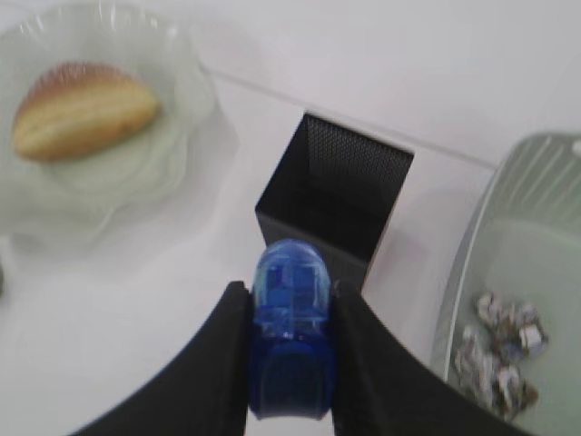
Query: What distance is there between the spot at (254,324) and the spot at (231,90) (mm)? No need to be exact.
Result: approximately 351 mm
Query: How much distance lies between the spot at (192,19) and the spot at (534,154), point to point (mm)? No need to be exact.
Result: approximately 346 mm
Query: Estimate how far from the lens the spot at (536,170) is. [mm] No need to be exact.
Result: approximately 307 mm
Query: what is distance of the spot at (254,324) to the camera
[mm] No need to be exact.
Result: approximately 101 mm
